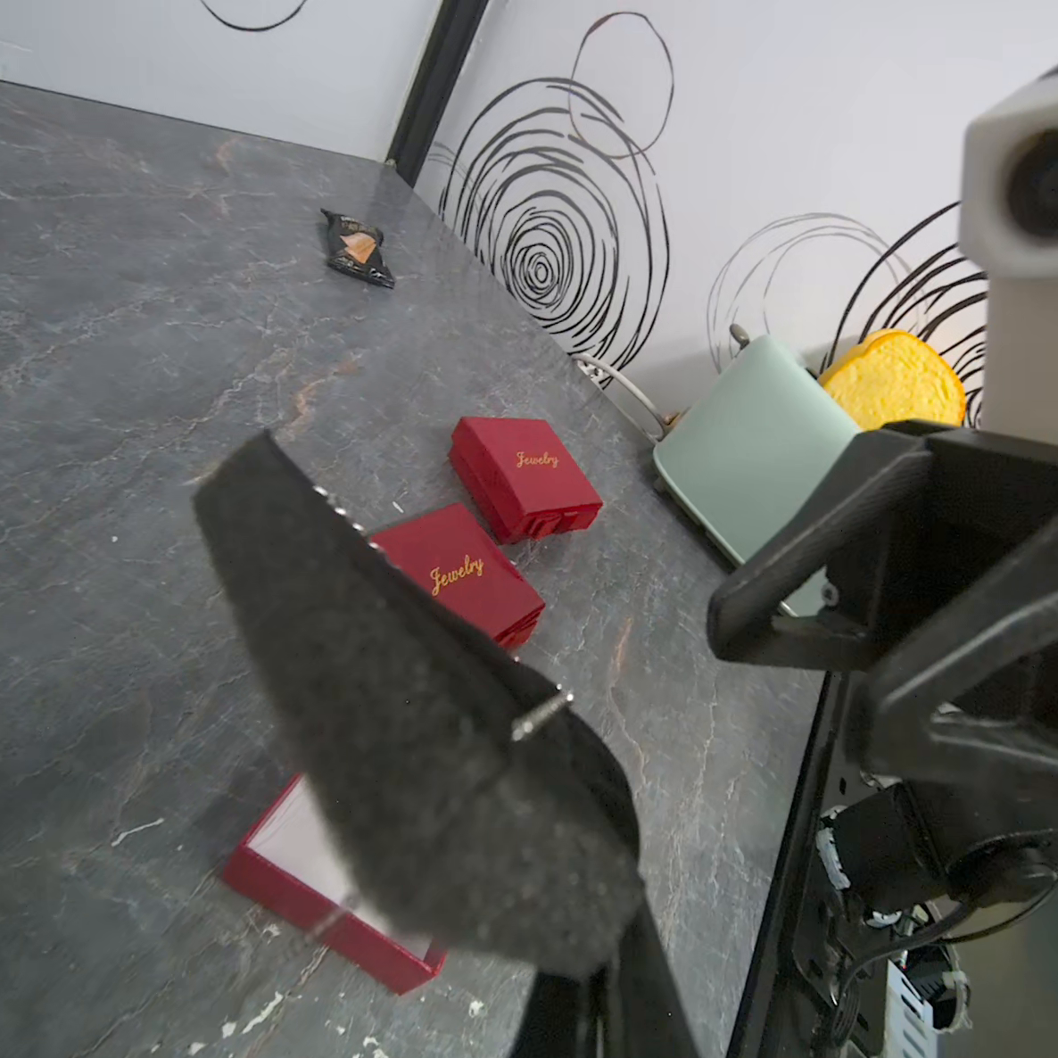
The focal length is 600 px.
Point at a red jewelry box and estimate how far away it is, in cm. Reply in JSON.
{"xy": [285, 867], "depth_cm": 20.9}
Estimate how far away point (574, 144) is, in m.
0.651
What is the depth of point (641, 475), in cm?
59.3
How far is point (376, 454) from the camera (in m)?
0.395
